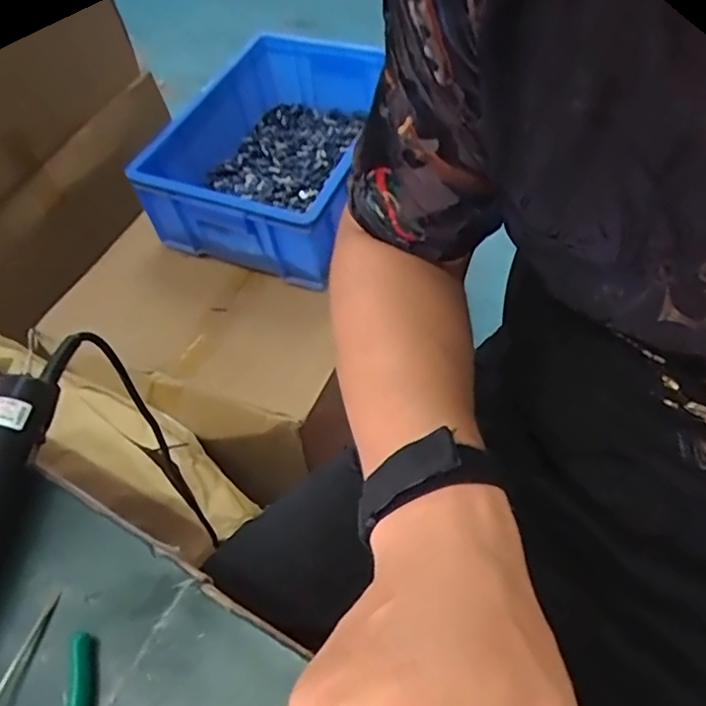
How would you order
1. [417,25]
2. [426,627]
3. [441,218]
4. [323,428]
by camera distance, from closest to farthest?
[426,627]
[417,25]
[441,218]
[323,428]

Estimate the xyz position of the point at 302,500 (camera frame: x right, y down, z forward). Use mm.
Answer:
(-40, 116, 480)

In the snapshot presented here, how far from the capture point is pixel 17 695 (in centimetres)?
29.3

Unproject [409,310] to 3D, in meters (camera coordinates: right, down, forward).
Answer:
(0.032, -0.024, 0.341)

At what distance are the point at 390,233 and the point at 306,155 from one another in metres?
0.690

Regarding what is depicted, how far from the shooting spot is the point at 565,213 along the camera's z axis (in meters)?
0.281

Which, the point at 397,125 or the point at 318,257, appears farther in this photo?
the point at 318,257

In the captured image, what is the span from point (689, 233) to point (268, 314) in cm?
67.1

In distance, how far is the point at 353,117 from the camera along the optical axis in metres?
1.082

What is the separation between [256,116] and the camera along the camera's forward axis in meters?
1.088

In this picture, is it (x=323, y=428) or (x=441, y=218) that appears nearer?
(x=441, y=218)

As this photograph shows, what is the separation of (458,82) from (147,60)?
4.400 feet

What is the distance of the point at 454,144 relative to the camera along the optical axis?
0.312 meters

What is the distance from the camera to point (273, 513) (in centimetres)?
48.7

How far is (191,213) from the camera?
2.843ft

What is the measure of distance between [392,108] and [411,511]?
8.32 inches

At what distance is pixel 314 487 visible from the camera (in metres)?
0.493

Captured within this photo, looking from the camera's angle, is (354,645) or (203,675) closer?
(354,645)

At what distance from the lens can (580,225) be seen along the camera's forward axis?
28.2cm

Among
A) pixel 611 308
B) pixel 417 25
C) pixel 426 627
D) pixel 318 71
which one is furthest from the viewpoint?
pixel 318 71

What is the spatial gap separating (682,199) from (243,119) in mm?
946

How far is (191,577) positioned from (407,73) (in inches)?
10.98

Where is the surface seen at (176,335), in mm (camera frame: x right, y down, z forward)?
(-304, -30, 1051)
